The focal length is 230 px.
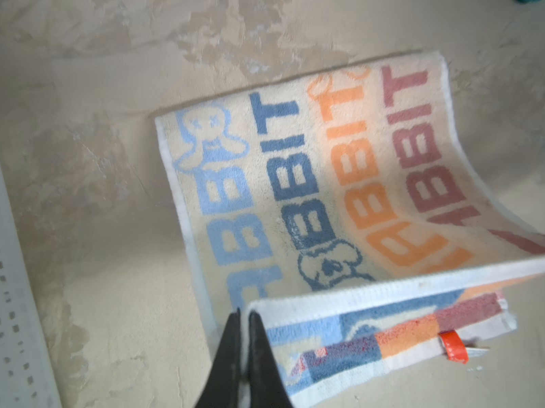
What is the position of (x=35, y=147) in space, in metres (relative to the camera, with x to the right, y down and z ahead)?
(-0.201, -0.044, 0.169)

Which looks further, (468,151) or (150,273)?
(468,151)

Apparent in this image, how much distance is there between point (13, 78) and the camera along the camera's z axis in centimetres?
16.9

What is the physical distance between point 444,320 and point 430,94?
197 mm

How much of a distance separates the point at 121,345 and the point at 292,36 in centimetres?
29.6

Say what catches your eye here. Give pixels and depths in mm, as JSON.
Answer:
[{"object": "orange tag", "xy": [453, 346], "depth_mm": 218}]

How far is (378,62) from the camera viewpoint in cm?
23.3

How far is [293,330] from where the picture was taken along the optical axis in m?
0.11

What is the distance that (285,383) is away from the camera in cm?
18.9

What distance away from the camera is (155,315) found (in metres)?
0.18

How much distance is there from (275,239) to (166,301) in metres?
0.10

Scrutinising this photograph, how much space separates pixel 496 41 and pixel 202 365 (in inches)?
15.97

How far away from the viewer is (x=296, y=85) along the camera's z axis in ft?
0.70

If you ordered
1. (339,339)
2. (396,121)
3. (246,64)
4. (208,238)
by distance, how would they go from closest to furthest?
(339,339), (208,238), (246,64), (396,121)

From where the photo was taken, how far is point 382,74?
232 mm

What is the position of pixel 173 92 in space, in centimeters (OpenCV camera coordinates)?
(-9.0, -9.4, 19.4)

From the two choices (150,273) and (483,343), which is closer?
(150,273)

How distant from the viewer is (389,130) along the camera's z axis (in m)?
0.23
